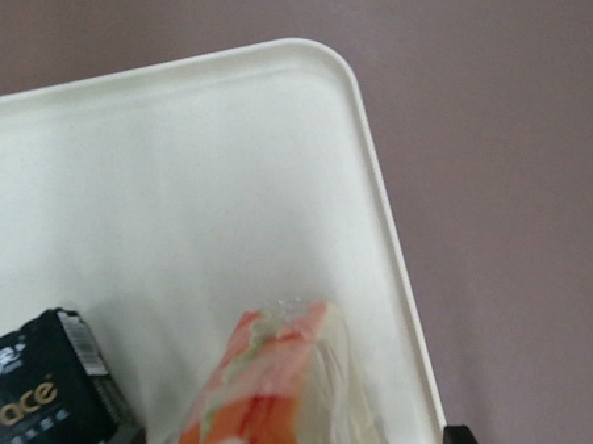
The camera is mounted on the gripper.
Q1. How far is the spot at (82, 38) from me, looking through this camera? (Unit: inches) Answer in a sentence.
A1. The estimated depth of the spot at (82, 38) from the camera is 11.8 inches.

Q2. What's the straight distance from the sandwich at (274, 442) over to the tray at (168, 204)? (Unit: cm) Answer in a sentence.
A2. Going straight from the sandwich at (274, 442) to the tray at (168, 204) covers 15.4 centimetres.

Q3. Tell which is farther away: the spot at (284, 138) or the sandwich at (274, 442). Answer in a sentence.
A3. Seen from the camera, of the spot at (284, 138) and the sandwich at (274, 442) the further one is the spot at (284, 138).

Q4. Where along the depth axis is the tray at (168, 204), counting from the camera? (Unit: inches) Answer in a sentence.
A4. From the lens, the tray at (168, 204) is about 10.7 inches away.

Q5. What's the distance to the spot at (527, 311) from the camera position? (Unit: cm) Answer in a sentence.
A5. The range from the camera to the spot at (527, 311) is 25.0 centimetres.

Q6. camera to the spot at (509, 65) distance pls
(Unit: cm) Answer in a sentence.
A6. Seen from the camera, the spot at (509, 65) lies at a depth of 28.9 centimetres.

